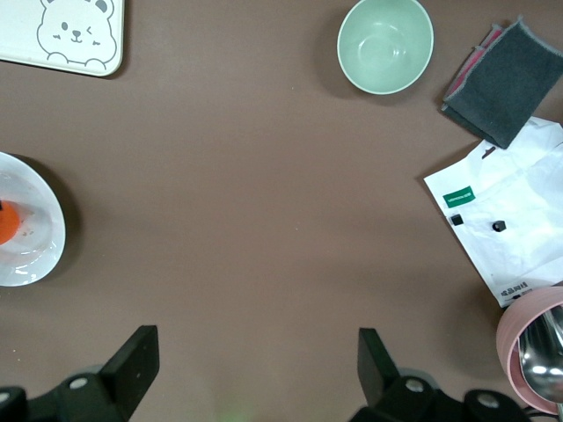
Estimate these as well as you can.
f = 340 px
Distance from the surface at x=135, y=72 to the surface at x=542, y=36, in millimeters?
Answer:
574mm.
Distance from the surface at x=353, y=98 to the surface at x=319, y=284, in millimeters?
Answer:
298mm.
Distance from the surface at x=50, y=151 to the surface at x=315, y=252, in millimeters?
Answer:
452mm.
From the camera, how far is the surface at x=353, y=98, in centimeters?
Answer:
49.4cm.
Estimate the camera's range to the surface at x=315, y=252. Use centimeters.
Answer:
55.6cm.
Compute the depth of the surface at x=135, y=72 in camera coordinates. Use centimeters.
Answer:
49.8cm.
